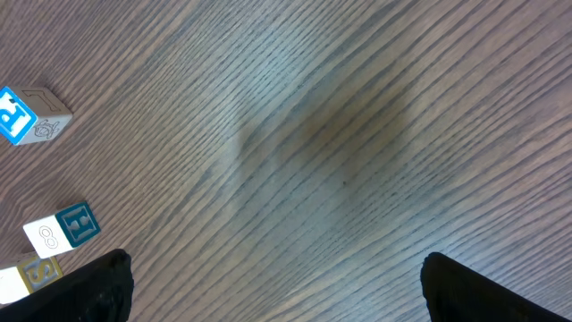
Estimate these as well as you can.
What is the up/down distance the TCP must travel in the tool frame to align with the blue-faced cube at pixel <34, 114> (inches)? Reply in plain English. Estimate: 0.6 inches up.
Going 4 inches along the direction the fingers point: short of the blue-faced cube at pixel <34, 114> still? yes
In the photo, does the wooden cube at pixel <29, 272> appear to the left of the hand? yes
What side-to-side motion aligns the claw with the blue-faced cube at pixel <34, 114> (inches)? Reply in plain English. Roughly 7.0 inches left.
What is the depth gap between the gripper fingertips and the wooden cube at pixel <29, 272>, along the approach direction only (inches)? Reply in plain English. 4.1 inches from the fingertips.
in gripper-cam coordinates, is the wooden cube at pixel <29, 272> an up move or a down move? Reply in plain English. Looks like down.
